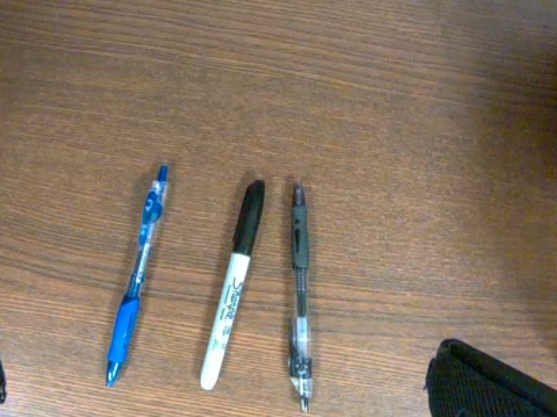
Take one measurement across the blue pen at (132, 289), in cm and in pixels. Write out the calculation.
Actual span: about 14.5 cm
Edge pixels: (109, 386), (164, 165)
Apparent span = sqrt((164 - 109)^2 + (386 - 165)^2) = 228 px
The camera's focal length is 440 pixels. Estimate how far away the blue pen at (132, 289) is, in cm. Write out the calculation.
Depth = focal length * actual span / apparent span = 440 * 14.5 / 228 = 28.0 cm
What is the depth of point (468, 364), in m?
0.081
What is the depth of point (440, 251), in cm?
29.3
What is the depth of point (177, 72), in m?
0.312
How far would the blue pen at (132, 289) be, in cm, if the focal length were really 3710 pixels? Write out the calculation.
Depth = focal length * actual span / apparent span = 3710 * 14.5 / 228 = 235.9 cm
